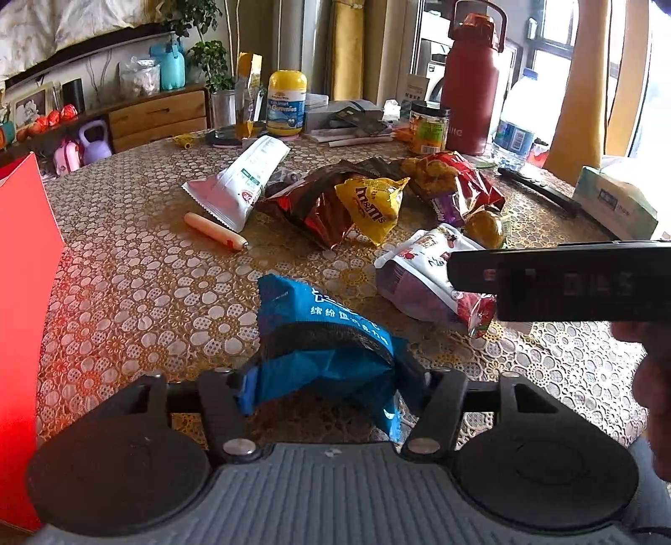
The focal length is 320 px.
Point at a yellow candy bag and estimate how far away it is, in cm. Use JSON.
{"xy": [373, 201], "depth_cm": 22.5}
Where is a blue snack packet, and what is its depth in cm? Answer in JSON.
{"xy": [323, 336], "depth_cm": 12.3}
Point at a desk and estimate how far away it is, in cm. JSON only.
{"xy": [126, 234], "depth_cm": 25.4}
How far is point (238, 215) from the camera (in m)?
0.262
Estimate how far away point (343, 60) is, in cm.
127.8
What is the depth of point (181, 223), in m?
0.270
